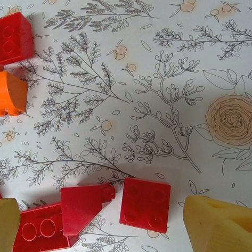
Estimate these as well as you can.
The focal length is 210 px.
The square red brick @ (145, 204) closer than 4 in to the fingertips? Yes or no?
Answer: Yes.
